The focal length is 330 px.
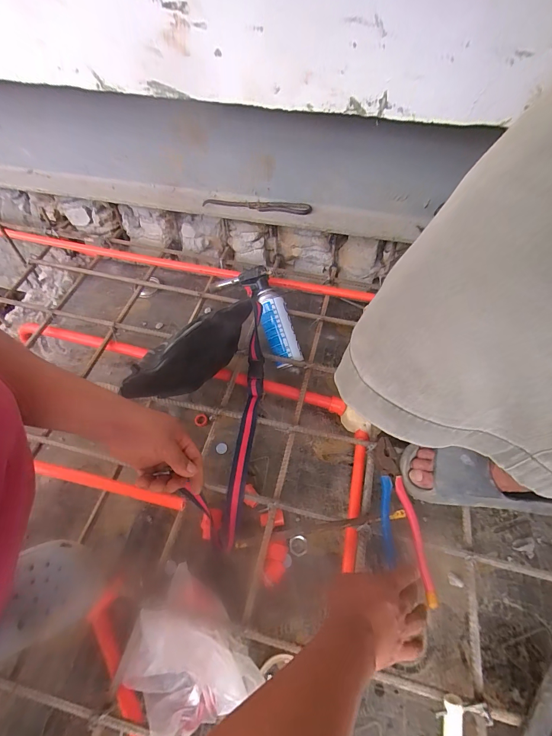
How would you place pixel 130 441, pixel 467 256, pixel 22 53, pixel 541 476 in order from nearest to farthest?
pixel 467 256 → pixel 541 476 → pixel 130 441 → pixel 22 53

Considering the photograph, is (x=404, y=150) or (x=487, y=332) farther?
(x=404, y=150)

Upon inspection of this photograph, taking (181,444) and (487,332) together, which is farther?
(181,444)

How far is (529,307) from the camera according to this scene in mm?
191

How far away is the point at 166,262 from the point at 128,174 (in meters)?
0.275

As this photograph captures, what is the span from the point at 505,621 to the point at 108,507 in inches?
28.12

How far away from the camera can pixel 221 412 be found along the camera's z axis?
668 millimetres

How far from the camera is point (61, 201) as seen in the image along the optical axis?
1009 mm

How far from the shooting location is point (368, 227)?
83.0 cm

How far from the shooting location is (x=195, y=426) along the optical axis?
730 mm

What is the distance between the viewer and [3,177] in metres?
1.021

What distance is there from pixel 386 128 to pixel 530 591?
843 millimetres

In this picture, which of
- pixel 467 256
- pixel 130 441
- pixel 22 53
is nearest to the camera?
pixel 467 256

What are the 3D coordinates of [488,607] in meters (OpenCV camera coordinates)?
(0.356, 0.401, 0.560)

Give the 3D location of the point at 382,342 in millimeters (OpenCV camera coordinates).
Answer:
(77, -18, 243)

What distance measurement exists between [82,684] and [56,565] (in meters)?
0.186

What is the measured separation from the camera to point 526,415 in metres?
0.248

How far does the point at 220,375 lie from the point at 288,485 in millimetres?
284

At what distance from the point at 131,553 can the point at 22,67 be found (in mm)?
986

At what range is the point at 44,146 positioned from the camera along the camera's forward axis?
908mm

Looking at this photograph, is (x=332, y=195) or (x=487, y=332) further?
(x=332, y=195)

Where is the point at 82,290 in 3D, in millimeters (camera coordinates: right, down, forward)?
(-565, -227, 976)

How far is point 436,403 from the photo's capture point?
0.239 meters
